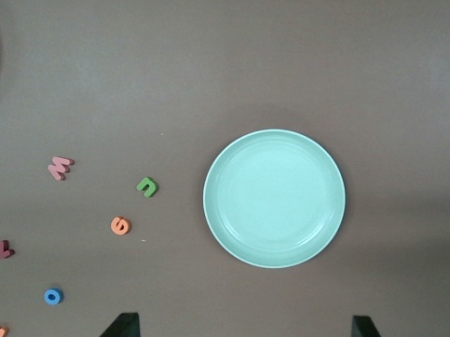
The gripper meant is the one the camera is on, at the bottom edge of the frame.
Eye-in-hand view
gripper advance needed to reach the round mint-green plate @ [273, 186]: 0.362 meters.
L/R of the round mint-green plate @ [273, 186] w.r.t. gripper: Right.
